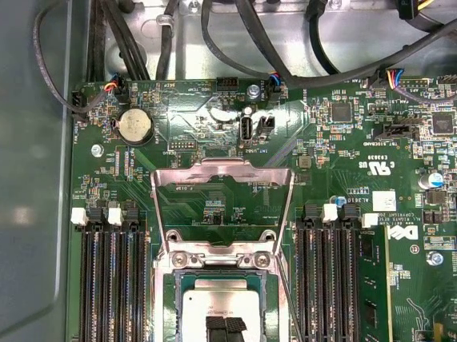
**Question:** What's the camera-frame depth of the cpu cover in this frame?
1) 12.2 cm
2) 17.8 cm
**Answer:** 2

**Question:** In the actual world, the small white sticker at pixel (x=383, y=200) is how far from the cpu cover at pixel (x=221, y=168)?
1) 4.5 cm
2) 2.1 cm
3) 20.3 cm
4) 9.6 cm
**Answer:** 4

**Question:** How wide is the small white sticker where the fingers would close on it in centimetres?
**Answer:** 1.3 cm.

